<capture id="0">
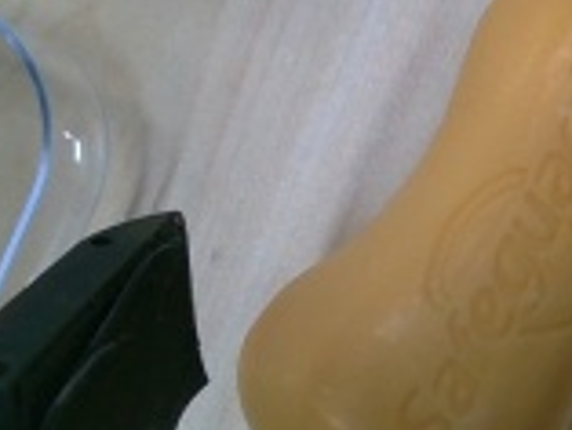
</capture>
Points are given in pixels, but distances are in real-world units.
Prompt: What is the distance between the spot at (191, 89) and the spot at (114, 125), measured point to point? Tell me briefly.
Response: About 1.6 centimeters apart.

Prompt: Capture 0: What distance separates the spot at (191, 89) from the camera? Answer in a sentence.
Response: The spot at (191, 89) sits about 14.9 centimeters away.

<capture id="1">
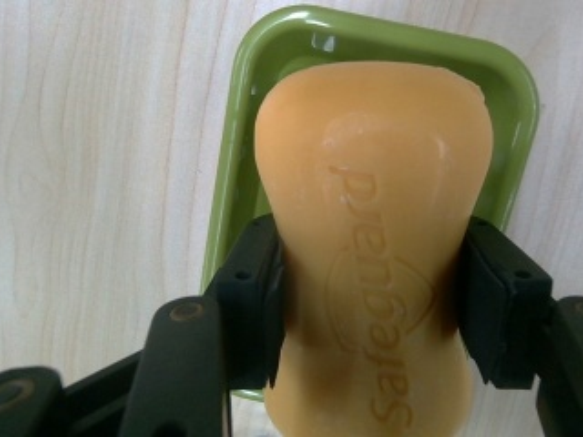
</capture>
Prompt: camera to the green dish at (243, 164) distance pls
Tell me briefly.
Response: 12.8 centimeters or so.

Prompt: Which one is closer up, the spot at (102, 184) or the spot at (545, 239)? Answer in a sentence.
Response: The spot at (545, 239) is closest.

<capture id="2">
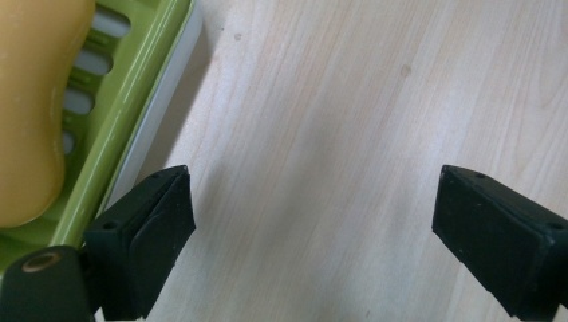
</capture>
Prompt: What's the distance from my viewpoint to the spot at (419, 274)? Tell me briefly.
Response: Somewhere near 14.5 centimeters.

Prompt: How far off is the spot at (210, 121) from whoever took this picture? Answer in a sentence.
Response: The depth is 13.1 centimeters.

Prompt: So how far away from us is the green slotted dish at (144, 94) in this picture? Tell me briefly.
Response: Approximately 9.7 centimeters.

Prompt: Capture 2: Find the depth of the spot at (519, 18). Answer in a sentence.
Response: It's roughly 15.8 centimeters from the lens.

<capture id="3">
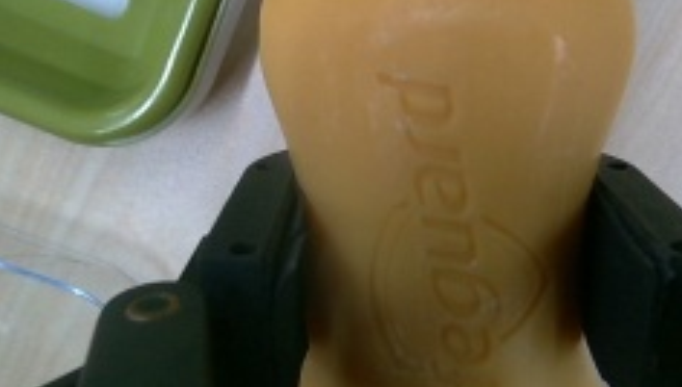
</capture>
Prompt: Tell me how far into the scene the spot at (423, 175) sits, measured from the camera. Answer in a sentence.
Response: I'd say 6.9 centimeters.

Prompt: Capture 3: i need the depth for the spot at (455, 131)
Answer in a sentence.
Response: It's about 6.7 centimeters away.

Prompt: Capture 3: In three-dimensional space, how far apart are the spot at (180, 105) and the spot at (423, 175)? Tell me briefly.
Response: Best guess: 8.2 centimeters.

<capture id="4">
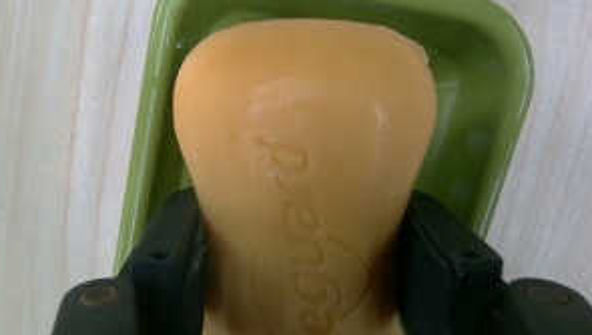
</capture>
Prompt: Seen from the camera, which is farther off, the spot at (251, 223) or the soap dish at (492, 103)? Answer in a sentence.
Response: I'd go with the soap dish at (492, 103).

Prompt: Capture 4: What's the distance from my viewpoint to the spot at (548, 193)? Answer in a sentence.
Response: I'd estimate 14.8 centimeters.

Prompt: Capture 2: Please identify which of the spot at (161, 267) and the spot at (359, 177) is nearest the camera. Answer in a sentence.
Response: The spot at (161, 267) is closer to the camera.

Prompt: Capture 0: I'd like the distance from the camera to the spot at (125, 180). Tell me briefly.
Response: Roughly 15.1 centimeters.

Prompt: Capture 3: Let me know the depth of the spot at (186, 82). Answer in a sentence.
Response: The camera is 13.4 centimeters from the spot at (186, 82).

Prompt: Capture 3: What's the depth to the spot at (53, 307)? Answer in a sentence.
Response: The spot at (53, 307) sits about 17.9 centimeters away.

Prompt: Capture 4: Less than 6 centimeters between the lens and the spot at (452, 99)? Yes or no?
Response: No

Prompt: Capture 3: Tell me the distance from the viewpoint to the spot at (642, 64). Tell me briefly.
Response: About 16.4 centimeters from the camera.

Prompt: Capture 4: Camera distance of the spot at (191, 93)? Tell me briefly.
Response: Looks like 7.8 centimeters.

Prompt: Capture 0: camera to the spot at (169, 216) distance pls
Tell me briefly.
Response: Looks like 9.8 centimeters.

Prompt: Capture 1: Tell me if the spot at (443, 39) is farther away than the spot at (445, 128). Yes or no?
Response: Yes

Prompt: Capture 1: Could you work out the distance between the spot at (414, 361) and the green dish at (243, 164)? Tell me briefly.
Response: Estimated: 7.9 centimeters.

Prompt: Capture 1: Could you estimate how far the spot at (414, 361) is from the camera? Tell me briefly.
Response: About 8.0 centimeters.

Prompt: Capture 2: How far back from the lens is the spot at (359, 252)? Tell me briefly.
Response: About 14.1 centimeters from the camera.

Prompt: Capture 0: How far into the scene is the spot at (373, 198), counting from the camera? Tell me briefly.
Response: 14.0 centimeters, roughly.

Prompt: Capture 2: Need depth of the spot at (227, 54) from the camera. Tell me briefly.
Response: Close to 13.3 centimeters.

